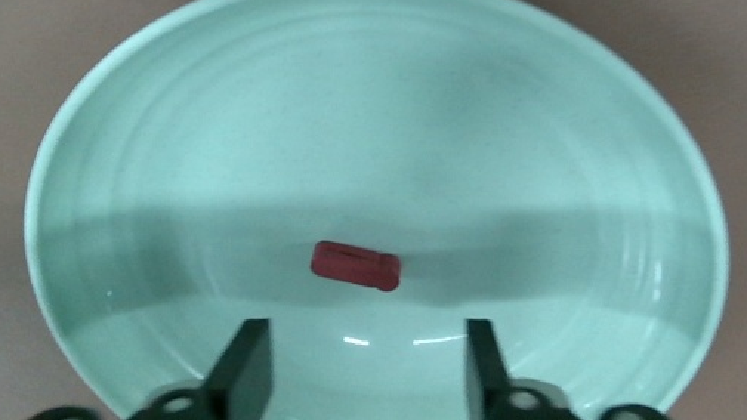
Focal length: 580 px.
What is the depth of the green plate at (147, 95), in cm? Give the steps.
Real size ≈ 18.8 cm
Edge pixels: (24, 225), (725, 225)
Apparent size = 725 − 24 = 701 px
Depth = focal length × real size ÷ apparent size = 580 × 18.8 ÷ 701 = 15.6 cm
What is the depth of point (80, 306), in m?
0.17
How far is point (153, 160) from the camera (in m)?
0.16
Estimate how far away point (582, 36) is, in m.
0.12
